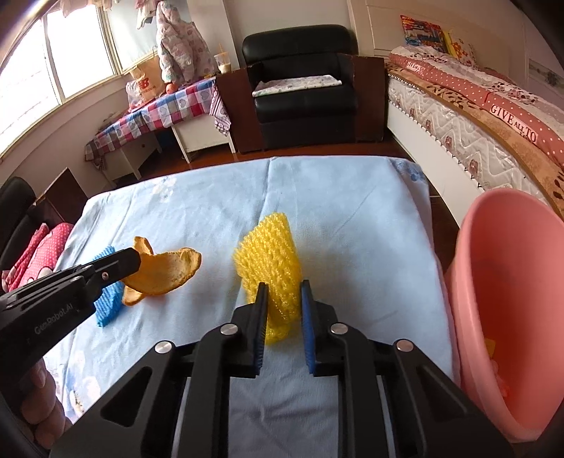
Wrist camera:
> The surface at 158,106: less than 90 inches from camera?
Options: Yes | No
Yes
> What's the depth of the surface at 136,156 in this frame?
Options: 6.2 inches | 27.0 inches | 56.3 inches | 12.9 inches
56.3 inches
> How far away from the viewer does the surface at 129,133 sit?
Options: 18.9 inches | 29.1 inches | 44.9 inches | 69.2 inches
44.9 inches
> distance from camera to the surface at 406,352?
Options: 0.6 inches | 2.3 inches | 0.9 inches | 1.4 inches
2.3 inches
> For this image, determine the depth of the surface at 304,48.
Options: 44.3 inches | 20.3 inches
44.3 inches
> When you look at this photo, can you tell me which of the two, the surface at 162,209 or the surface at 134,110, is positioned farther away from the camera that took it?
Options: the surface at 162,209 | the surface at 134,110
the surface at 134,110
